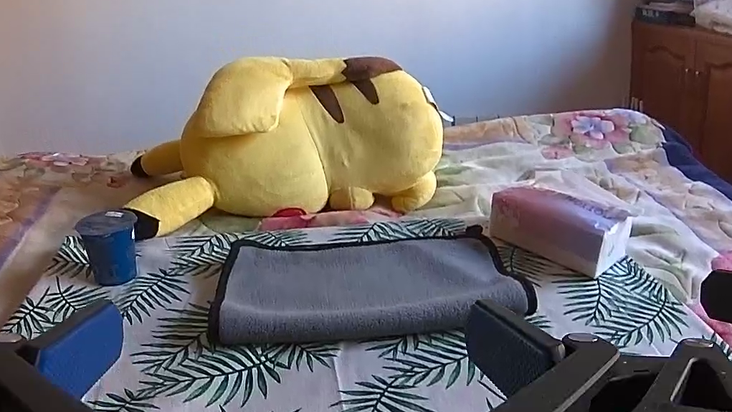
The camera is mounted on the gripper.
Does nudging the yellow plush located at (310, 135) toward the right edge of the picture mean closing in on the blue cup located at (107, 232) sideways?
No.
Suppose the picture is rotated 270 degrees clockwise. Is the blue cup located at (107, 232) then in the bottom or top half?
Bottom.
